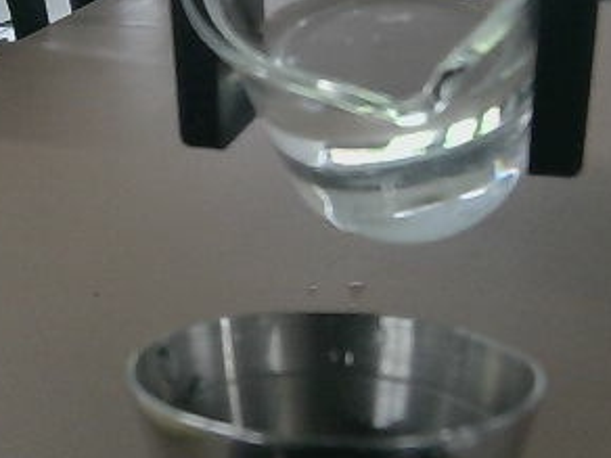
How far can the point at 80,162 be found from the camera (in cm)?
70.5

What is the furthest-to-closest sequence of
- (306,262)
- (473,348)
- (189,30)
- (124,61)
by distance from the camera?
(124,61) → (306,262) → (189,30) → (473,348)

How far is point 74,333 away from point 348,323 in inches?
15.64

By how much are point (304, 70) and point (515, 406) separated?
11.3cm

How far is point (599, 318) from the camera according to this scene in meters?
0.49

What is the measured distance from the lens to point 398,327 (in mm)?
130

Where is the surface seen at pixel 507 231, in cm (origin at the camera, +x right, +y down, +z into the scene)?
(11.7, 0.1, 57.8)

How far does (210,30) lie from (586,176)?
0.53 meters

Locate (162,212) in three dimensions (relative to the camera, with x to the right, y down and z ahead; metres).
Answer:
(-0.093, -0.011, 0.625)

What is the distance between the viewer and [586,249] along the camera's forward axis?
21.88 inches

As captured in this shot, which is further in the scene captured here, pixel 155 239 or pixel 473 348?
pixel 155 239

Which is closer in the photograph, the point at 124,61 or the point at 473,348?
the point at 473,348

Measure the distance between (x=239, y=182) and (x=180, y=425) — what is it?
22.20 inches

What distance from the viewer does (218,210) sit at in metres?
0.62

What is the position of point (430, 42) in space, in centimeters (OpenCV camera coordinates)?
(1.7, -2.5, 13.2)

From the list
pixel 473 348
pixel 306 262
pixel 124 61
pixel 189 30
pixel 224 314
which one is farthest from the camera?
pixel 124 61

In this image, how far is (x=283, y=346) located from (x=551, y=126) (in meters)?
0.05

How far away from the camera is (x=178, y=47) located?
0.500ft

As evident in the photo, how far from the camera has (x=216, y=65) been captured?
0.499 ft

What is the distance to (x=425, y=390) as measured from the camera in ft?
0.42

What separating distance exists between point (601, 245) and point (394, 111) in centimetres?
45.2

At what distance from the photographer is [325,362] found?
0.13 m
